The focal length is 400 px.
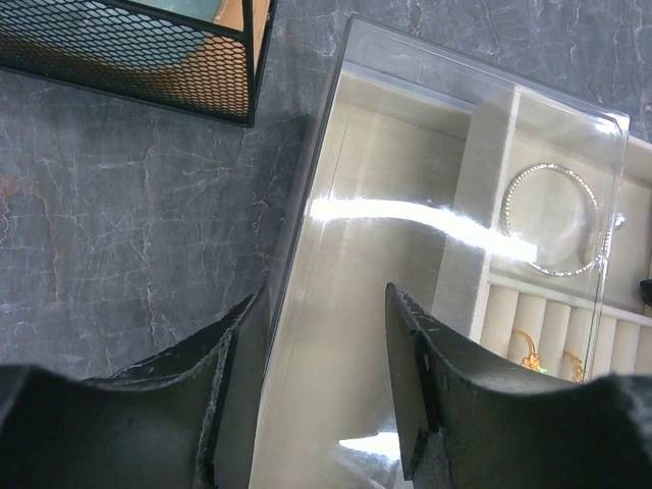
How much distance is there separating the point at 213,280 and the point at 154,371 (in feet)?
0.548

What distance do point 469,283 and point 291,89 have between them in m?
0.164

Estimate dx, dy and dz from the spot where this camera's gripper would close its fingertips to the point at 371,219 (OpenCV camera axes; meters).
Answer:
(0.021, -0.032, 0.051)

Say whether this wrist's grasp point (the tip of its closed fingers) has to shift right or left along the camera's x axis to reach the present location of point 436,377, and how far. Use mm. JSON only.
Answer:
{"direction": "right", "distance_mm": 22}

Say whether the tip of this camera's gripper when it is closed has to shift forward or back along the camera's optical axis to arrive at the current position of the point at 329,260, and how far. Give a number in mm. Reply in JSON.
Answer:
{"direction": "forward", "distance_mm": 41}

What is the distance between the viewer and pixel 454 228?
19.5cm

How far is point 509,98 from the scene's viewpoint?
0.635ft

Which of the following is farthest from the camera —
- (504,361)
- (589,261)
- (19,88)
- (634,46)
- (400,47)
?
(634,46)

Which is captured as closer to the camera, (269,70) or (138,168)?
(138,168)

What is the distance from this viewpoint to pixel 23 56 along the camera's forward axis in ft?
0.664

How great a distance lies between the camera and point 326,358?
0.628ft

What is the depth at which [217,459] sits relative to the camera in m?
0.080

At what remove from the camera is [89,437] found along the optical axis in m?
0.045

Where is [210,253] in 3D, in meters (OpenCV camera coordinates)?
(-0.073, 0.004, 0.239)

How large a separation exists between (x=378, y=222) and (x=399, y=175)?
0.029 meters

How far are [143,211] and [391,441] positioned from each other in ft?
0.611

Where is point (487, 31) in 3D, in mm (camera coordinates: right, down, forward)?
(114, -157, 289)

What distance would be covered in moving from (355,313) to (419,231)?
53 mm

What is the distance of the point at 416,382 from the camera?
9.4 centimetres

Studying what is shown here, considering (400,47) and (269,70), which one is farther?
(269,70)

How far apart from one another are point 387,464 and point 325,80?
0.227 metres

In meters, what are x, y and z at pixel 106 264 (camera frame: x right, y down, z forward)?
(-0.129, 0.010, 0.226)

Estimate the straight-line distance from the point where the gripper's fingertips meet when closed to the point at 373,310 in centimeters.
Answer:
5.6

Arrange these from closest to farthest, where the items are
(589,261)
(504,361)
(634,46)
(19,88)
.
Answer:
1. (504,361)
2. (589,261)
3. (19,88)
4. (634,46)

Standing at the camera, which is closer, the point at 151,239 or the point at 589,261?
the point at 589,261

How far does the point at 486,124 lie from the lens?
199mm

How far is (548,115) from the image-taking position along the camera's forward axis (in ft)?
0.642
